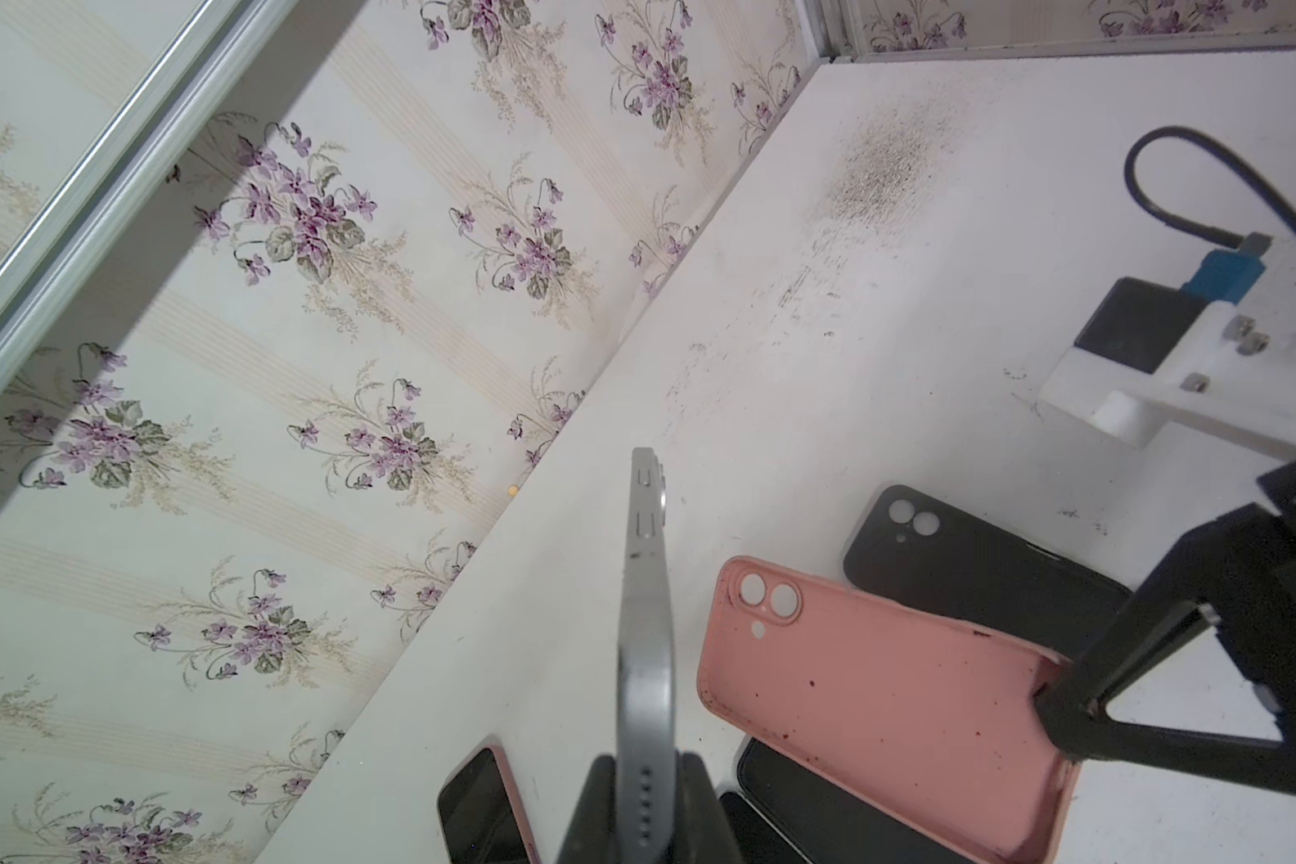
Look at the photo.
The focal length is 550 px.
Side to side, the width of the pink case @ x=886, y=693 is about 3.0 inches.
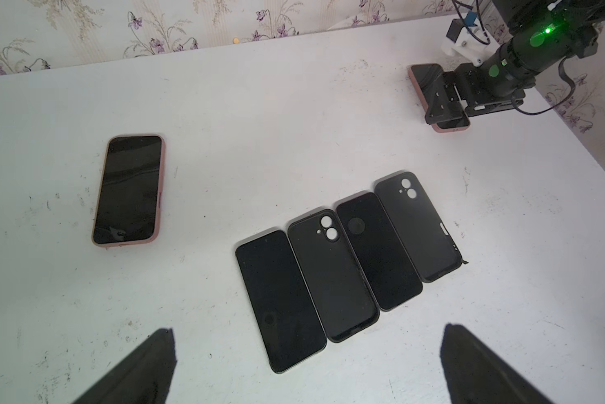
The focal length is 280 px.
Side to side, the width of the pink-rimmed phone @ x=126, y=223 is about 3.0 inches.
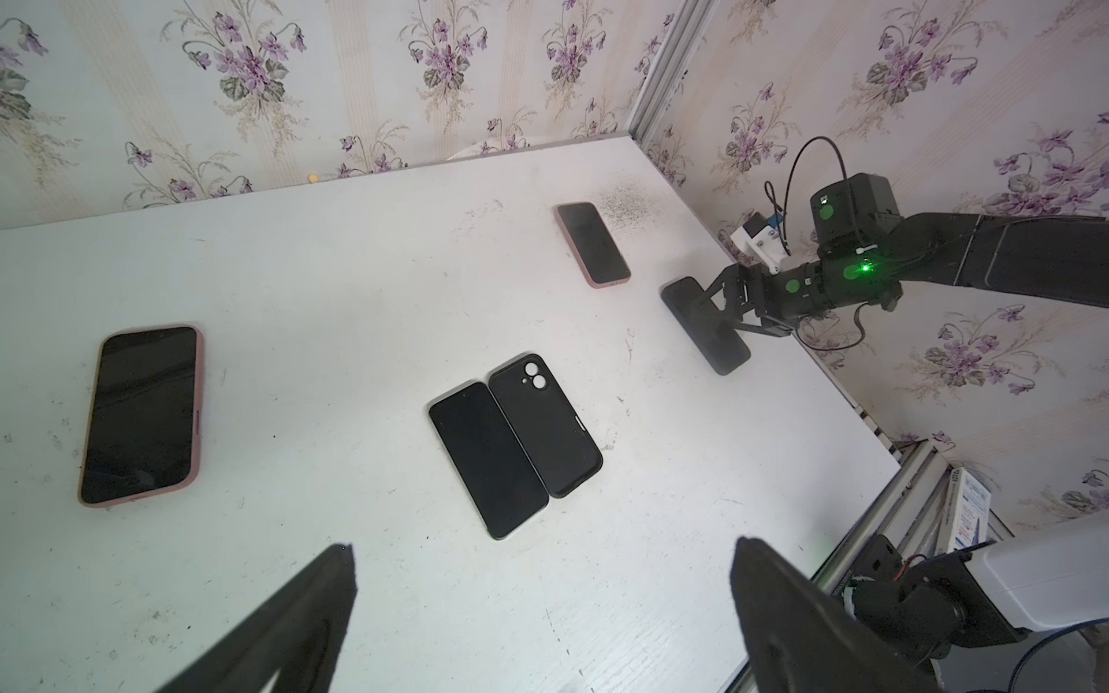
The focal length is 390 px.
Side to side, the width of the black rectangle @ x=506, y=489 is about 2.7 inches.
